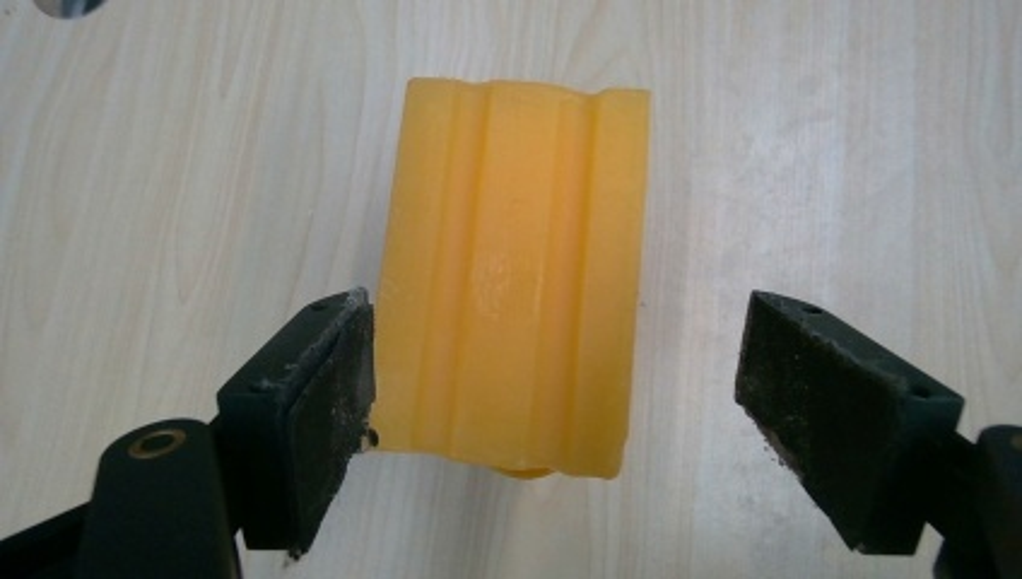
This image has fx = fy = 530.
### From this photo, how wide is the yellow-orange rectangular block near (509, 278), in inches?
2.7 inches wide.

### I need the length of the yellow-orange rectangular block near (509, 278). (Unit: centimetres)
Looks like 10.5 centimetres.

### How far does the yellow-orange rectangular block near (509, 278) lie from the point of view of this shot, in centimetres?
Maybe 13.9 centimetres.

